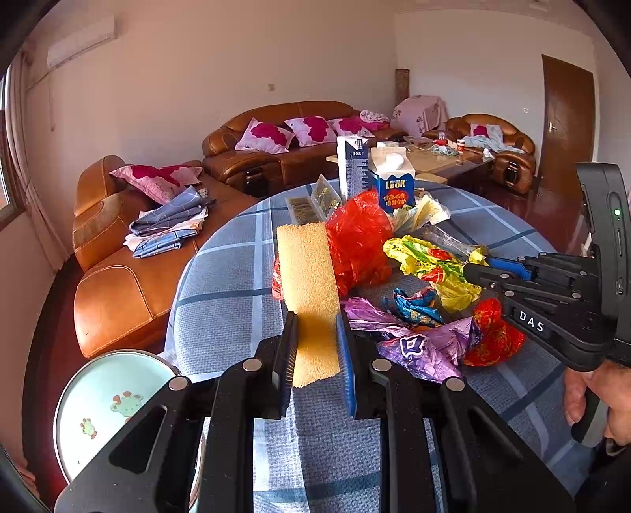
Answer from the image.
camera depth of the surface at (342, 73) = 8.8 ft
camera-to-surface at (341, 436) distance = 0.4 ft
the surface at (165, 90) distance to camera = 5.4 ft
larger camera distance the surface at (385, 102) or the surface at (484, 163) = the surface at (385, 102)
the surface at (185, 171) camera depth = 5.1 ft
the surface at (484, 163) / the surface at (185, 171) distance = 7.5 ft
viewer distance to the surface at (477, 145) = 7.1 ft
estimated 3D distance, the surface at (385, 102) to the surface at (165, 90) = 10.9 ft
